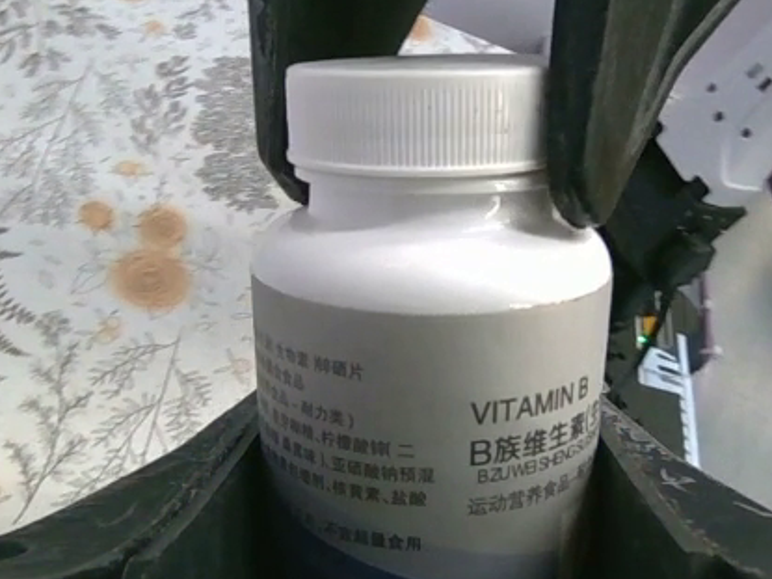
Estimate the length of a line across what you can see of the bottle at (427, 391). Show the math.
Actual span ~ 4.5 cm
Opposite edges: (259, 391), (599, 391)
Apparent span = 599 - 259 = 340 px
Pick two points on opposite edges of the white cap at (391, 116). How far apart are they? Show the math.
Actual span ~ 3.0 cm
Opposite edges: (289, 119), (542, 113)
Apparent span = sqrt((542 - 289)**2 + (119 - 113)**2) = 253 px
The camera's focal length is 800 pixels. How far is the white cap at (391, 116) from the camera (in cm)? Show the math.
Depth = focal length * actual span / apparent span = 800 * 3.0 / 253 = 9.5 cm
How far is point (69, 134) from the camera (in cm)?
51.9
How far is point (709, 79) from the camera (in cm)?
44.5
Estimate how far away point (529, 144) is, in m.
0.094
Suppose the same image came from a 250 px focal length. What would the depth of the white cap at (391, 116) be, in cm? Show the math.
Depth = focal length * actual span / apparent span = 250 * 3.0 / 253 = 3.0 cm
